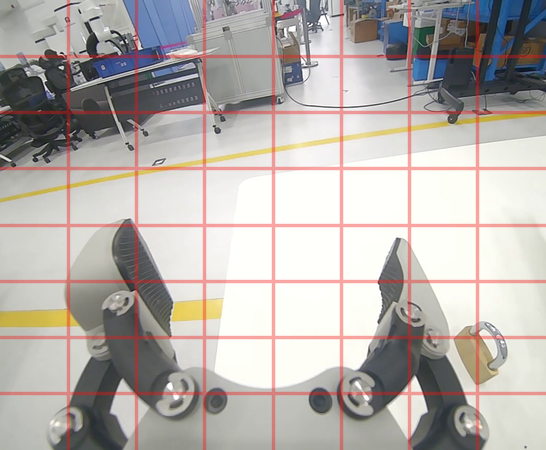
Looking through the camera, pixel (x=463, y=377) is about 0.22 m away.
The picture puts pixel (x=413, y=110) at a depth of 2.18 m.
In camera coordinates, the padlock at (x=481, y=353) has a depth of 0.21 m.
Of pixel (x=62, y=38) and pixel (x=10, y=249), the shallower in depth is pixel (x=10, y=249).
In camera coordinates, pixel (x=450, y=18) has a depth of 2.39 m.
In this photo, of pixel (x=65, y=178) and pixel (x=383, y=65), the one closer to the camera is pixel (x=65, y=178).
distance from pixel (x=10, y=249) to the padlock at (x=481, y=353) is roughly 2.72 m
